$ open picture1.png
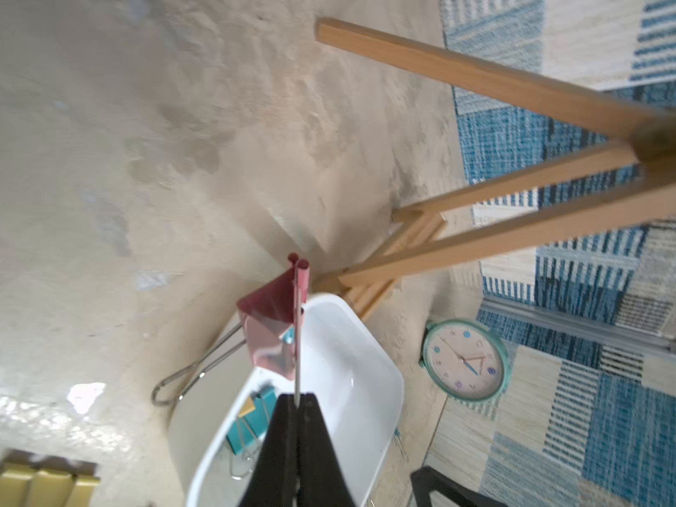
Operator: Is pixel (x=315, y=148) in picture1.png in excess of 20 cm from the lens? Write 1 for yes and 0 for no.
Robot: 1
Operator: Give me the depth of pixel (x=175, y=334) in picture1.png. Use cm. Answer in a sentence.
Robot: Seen from the camera, pixel (x=175, y=334) in picture1.png lies at a depth of 18.0 cm.
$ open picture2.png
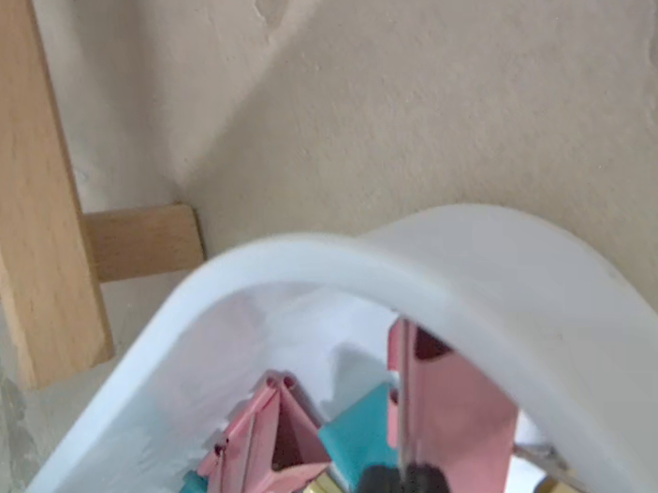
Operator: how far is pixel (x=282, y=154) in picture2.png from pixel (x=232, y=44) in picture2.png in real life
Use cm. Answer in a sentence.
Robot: The segment joining pixel (x=232, y=44) in picture2.png and pixel (x=282, y=154) in picture2.png has a length of 3.2 cm.
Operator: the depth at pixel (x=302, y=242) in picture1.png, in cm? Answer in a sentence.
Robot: In camera coordinates, pixel (x=302, y=242) in picture1.png has a depth of 26.0 cm.
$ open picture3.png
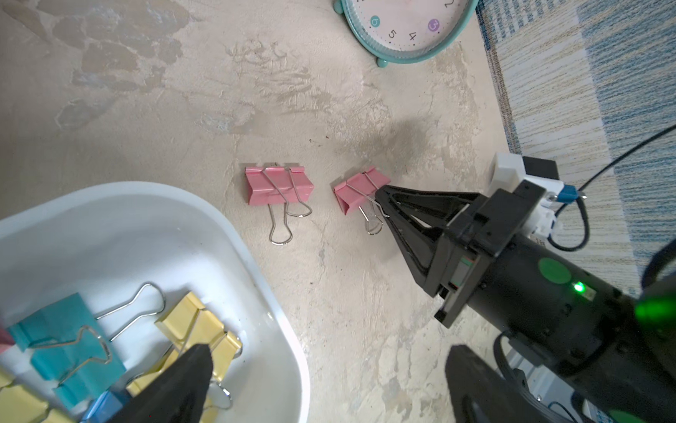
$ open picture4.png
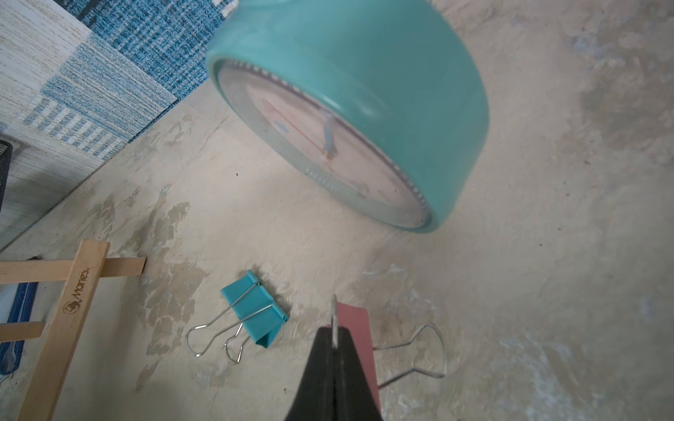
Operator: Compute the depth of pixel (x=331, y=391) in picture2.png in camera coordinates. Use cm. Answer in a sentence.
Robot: The distance between the lens and pixel (x=331, y=391) in picture2.png is 17.8 cm.
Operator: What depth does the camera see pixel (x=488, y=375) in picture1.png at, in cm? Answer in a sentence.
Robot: The depth of pixel (x=488, y=375) in picture1.png is 48.7 cm.
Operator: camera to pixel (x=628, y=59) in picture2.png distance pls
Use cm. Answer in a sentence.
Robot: The camera depth at pixel (x=628, y=59) in picture2.png is 11.4 cm.
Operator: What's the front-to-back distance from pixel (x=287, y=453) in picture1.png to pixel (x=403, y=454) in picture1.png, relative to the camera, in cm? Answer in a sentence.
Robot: Behind pixel (x=287, y=453) in picture1.png, at a greater camera distance, sits pixel (x=403, y=454) in picture1.png, by 50.6 cm.
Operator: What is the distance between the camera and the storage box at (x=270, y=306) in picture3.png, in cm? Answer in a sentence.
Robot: The camera's distance to the storage box at (x=270, y=306) in picture3.png comes out to 14.0 cm.
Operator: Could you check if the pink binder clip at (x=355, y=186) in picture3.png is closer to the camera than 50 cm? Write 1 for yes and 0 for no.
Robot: 1
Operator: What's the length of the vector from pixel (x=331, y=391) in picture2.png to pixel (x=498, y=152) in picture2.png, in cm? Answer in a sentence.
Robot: A straight line from pixel (x=331, y=391) in picture2.png to pixel (x=498, y=152) in picture2.png would be 7.8 cm long.
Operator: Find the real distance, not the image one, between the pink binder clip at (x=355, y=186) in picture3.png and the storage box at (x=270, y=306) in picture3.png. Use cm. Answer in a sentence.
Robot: distance from the pink binder clip at (x=355, y=186) in picture3.png to the storage box at (x=270, y=306) in picture3.png is roughly 13.8 cm
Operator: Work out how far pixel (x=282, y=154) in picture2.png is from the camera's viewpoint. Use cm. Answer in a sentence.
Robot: Relative to the camera, pixel (x=282, y=154) in picture2.png sits at a depth of 17.7 cm.
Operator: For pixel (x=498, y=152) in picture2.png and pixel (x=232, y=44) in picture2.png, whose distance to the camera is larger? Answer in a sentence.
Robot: Comparing pixel (x=232, y=44) in picture2.png and pixel (x=498, y=152) in picture2.png, the more distant object is pixel (x=232, y=44) in picture2.png.
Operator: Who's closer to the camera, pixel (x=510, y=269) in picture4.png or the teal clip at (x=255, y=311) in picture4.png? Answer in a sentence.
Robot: From the camera's viewpoint, the closer of pixel (x=510, y=269) in picture4.png and the teal clip at (x=255, y=311) in picture4.png is pixel (x=510, y=269) in picture4.png.
